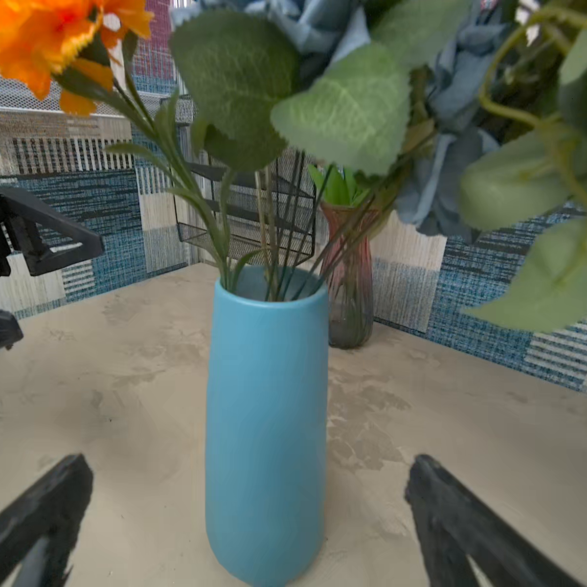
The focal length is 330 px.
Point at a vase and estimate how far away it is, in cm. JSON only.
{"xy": [268, 370], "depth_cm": 18.6}
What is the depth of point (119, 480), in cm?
33.0
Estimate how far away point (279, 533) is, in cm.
22.6
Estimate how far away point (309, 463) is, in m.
0.217
